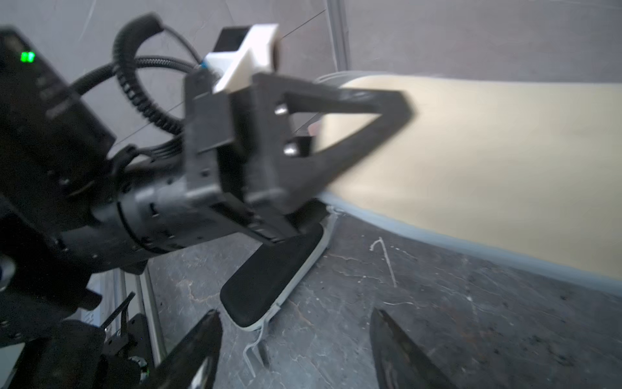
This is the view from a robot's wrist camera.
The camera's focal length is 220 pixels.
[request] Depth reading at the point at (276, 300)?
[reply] 30cm
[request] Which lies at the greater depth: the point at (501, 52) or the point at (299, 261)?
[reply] The point at (501, 52)
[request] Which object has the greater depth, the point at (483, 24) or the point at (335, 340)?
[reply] The point at (483, 24)
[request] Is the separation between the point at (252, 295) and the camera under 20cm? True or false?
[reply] False
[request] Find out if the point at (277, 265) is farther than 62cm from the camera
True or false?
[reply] False
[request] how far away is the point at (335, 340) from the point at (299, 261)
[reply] 10cm
